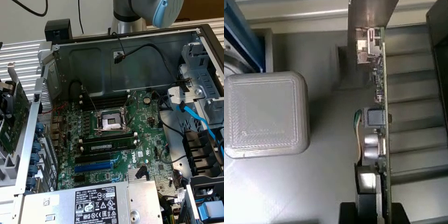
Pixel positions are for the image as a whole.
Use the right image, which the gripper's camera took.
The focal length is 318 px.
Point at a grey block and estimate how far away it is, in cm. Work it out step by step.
Position in the image: (265, 116)
Edges: (261, 73), (267, 156)
Apparent span = sqrt((267 - 261)^2 + (156 - 73)^2) = 83 px
Physical span: about 2.9 cm
Depth = focal length * physical span / apparent span = 318 * 2.9 / 83 = 11.1 cm
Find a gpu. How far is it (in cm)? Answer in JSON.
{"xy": [379, 130], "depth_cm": 13.0}
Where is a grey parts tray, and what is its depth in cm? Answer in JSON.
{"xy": [292, 202], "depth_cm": 23.9}
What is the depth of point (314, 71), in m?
0.257
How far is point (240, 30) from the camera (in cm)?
16.5
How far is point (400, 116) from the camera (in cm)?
25.9
